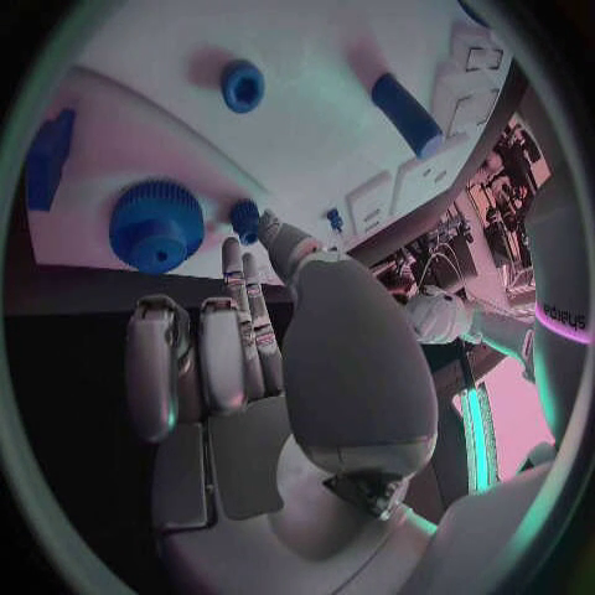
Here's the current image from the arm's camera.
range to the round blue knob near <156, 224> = 68mm
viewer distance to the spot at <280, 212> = 141mm
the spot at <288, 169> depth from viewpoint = 100mm
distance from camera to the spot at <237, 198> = 106mm
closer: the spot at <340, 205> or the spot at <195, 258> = the spot at <195, 258>
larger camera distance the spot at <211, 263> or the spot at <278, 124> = the spot at <211, 263>
